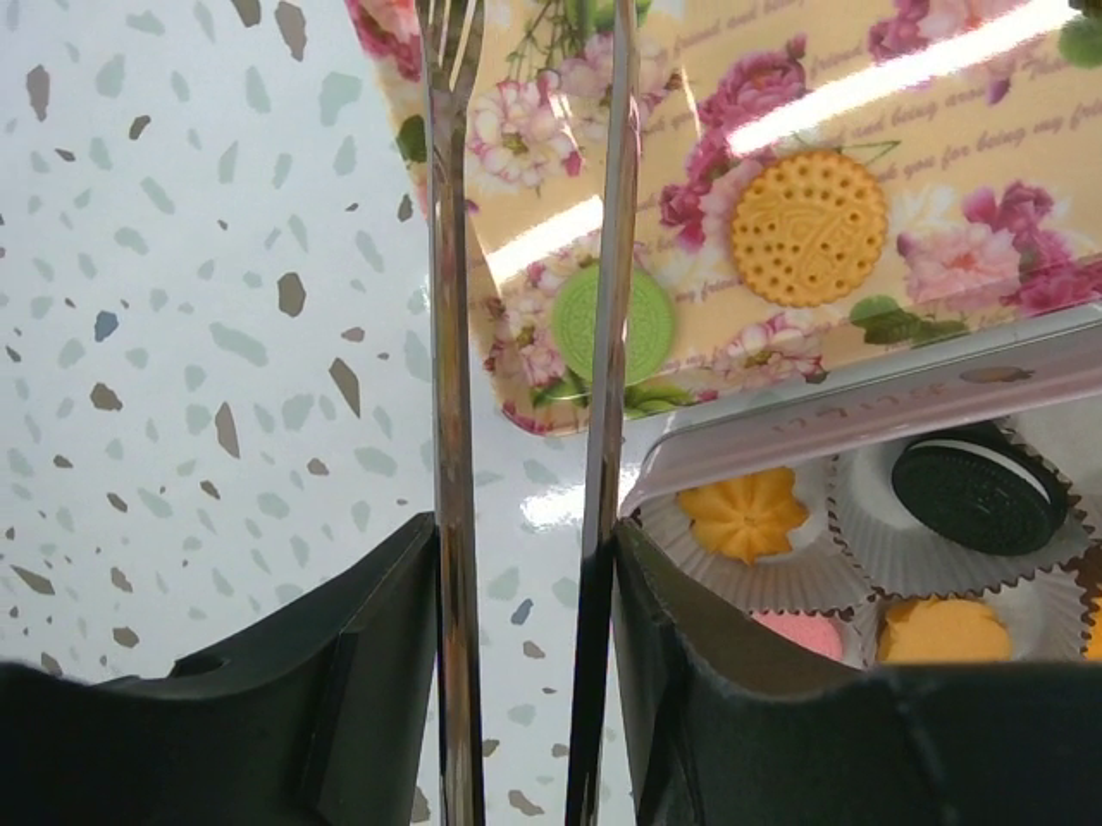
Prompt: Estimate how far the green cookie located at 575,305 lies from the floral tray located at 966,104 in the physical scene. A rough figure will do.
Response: About 13cm.

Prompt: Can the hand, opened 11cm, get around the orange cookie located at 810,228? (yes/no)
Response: Yes.

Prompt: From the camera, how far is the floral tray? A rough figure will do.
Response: About 20cm.

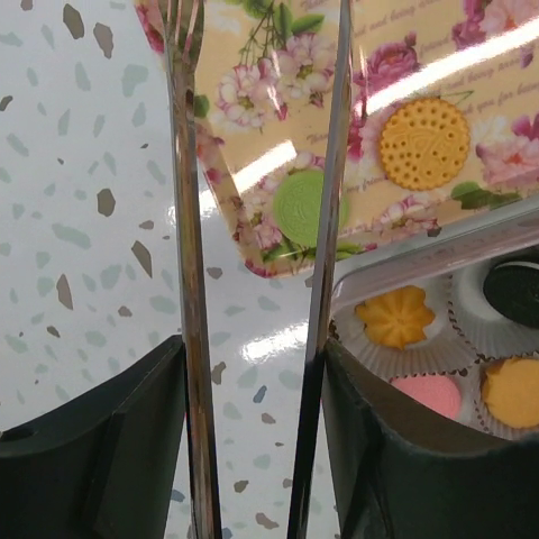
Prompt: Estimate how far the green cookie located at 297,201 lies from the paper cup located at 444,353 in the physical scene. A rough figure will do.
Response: About 12cm.

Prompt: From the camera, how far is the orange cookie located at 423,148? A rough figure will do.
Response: About 23cm.

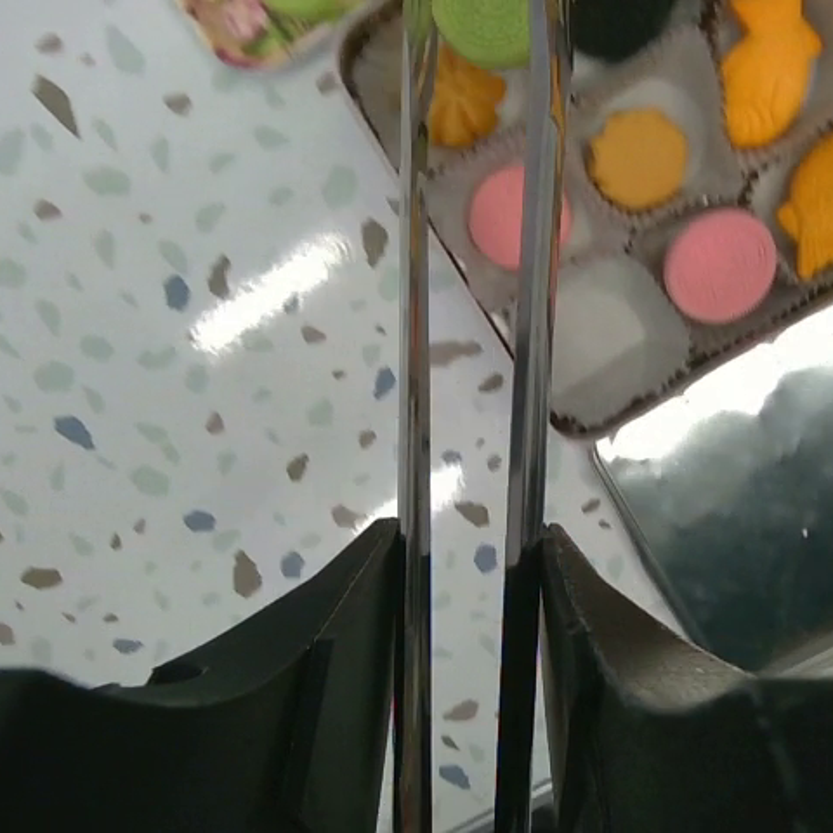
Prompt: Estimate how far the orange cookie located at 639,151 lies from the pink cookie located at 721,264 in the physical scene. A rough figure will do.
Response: About 6cm.

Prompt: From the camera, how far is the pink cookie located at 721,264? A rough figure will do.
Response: About 27cm.

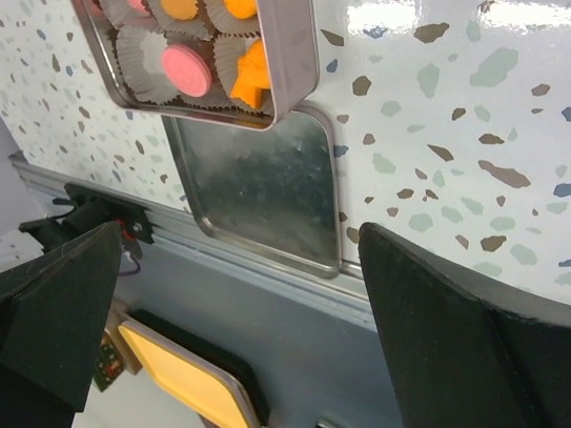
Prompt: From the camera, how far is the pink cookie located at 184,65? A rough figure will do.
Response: About 31cm.

